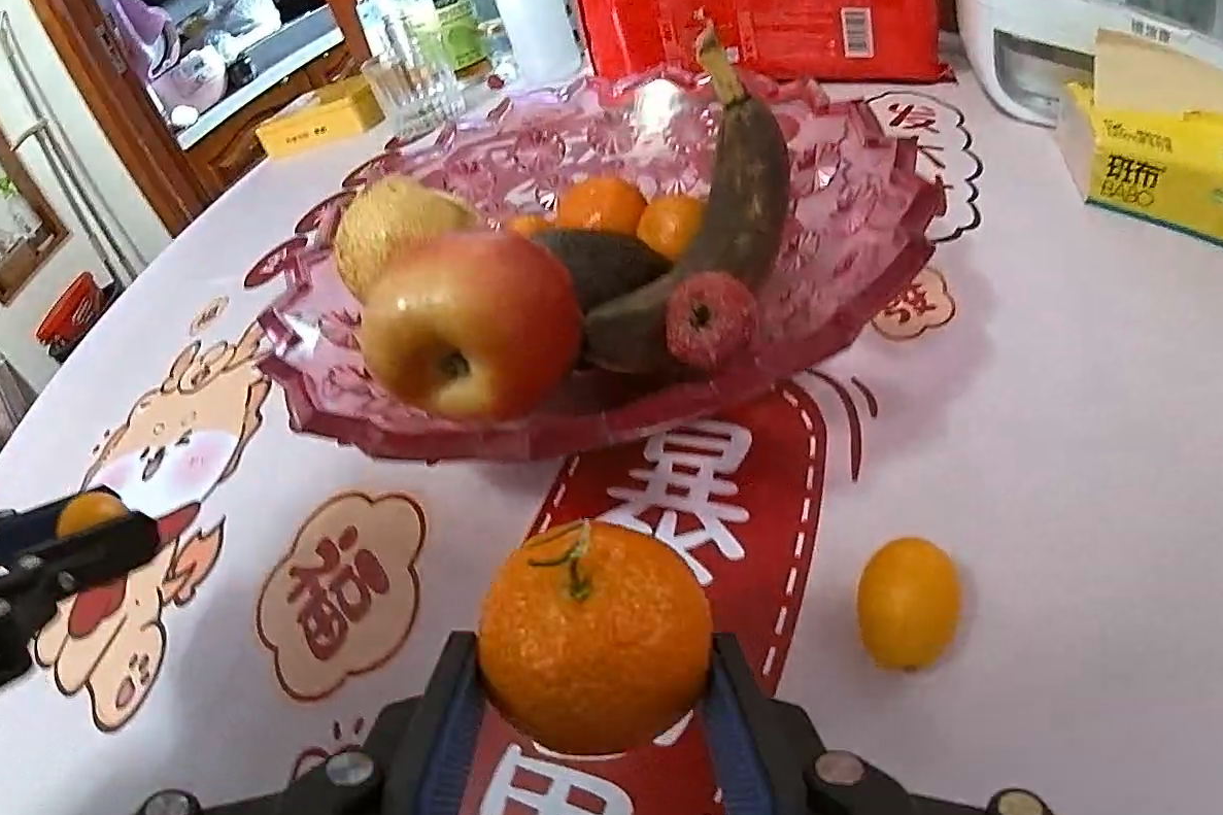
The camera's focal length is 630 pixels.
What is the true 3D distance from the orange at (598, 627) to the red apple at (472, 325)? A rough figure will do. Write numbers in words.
ten centimetres
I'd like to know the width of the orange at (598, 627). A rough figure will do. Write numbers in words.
four centimetres
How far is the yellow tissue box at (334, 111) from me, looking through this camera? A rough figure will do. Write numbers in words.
fifty-seven centimetres
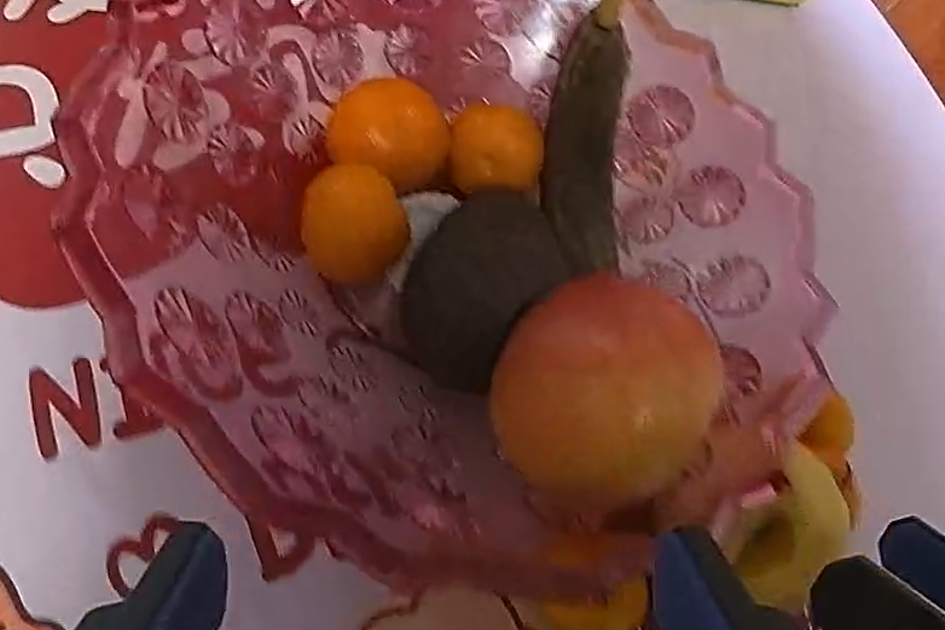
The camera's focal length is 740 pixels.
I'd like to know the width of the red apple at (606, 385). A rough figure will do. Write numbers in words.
six centimetres
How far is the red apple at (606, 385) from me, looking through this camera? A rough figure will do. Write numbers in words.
eighteen centimetres
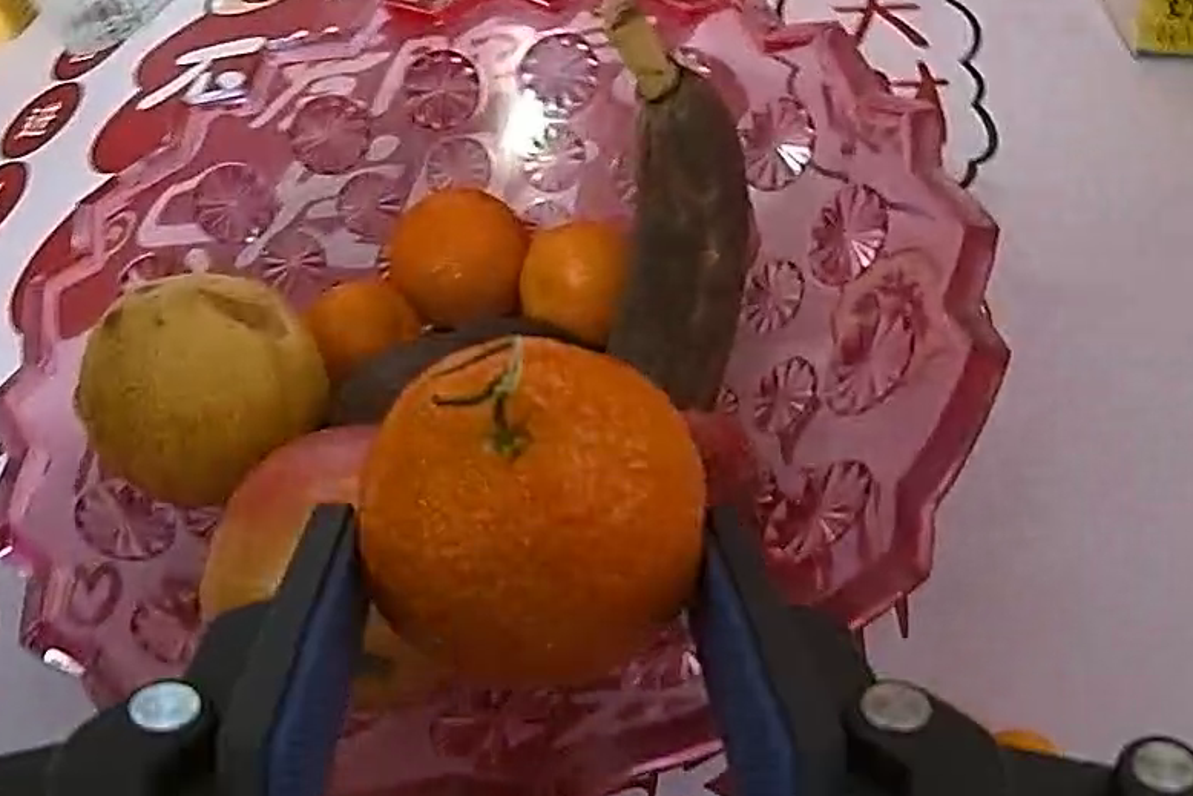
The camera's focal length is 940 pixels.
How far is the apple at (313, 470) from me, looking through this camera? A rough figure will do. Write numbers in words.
eighteen centimetres
